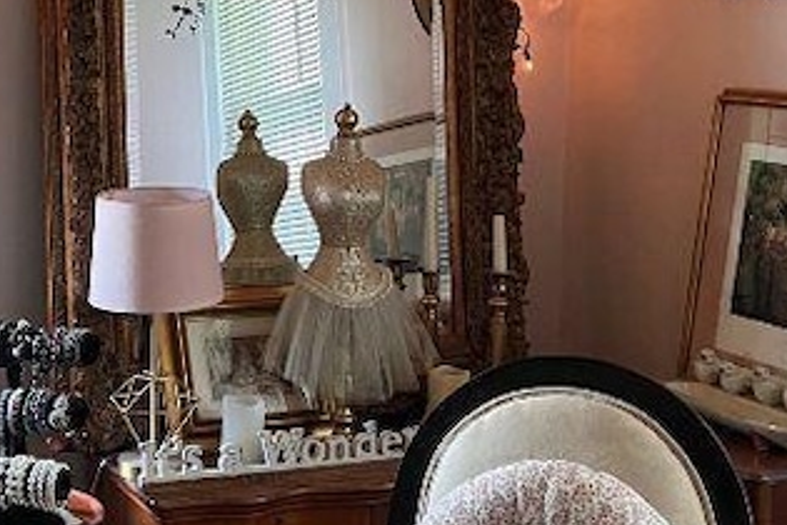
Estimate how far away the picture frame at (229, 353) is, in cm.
315.2
